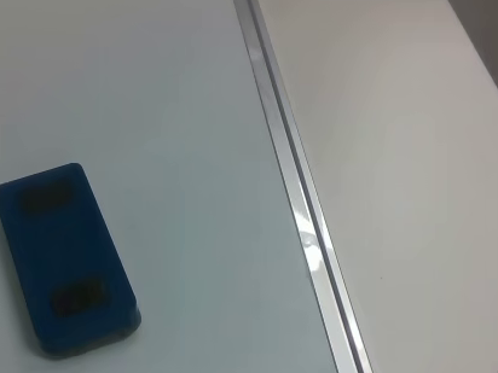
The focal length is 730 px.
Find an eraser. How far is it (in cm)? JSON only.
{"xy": [63, 260], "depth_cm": 39.8}
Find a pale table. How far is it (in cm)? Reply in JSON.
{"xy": [428, 151], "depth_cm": 46.6}
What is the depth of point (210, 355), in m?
0.390
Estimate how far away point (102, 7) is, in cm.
56.4
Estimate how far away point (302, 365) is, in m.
0.382
